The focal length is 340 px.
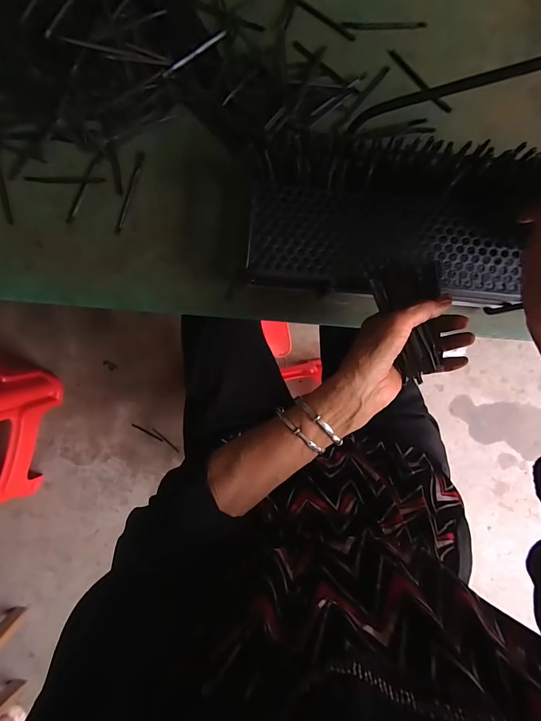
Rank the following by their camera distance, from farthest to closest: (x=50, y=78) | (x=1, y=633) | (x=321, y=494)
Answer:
1. (x=1, y=633)
2. (x=50, y=78)
3. (x=321, y=494)

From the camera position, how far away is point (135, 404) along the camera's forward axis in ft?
3.456

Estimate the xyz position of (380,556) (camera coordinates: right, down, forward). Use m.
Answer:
(0.088, 0.156, 0.273)

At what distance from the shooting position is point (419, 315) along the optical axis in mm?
311

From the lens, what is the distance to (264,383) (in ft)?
1.667

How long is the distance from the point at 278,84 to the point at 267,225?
205 mm

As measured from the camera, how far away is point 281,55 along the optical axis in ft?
1.392

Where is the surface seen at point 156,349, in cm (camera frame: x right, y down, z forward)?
(-34.9, -3.3, 105.2)

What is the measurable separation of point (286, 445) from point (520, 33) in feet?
1.893

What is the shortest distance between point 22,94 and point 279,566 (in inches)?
23.83

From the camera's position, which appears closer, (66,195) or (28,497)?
(66,195)

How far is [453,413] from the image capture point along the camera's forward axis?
3.470 feet

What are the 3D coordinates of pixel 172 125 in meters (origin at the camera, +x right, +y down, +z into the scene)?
(-0.124, -0.298, 0.435)

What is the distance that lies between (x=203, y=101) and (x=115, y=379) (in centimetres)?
83.7

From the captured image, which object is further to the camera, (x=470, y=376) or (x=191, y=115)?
(x=470, y=376)

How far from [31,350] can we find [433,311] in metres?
1.140

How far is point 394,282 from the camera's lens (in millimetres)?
349

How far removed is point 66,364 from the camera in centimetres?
105.0

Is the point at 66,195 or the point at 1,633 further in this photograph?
the point at 1,633

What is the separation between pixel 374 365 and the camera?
294 mm

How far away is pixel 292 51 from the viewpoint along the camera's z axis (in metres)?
0.431

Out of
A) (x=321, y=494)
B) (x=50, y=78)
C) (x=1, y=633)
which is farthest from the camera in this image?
(x=1, y=633)

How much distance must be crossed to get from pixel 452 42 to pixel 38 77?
0.516m
